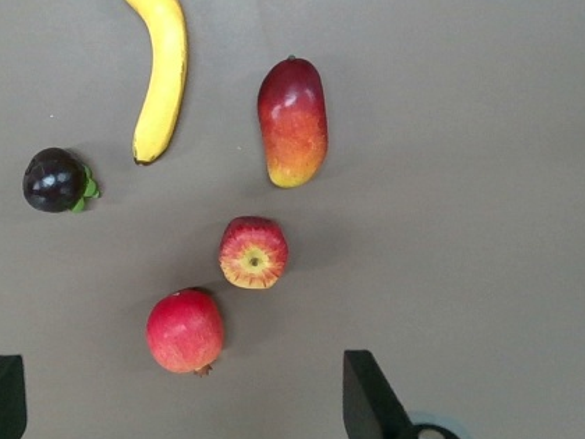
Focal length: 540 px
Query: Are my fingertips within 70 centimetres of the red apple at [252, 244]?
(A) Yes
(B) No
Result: (A) Yes
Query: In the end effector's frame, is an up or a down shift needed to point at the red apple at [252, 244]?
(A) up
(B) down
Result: (B) down
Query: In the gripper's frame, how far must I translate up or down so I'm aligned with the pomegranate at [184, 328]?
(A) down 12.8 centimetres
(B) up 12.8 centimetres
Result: (A) down 12.8 centimetres
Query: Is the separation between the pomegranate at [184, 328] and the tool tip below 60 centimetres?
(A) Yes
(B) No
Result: (A) Yes
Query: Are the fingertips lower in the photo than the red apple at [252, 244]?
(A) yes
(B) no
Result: (A) yes
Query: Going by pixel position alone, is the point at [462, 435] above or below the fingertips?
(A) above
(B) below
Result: (B) below
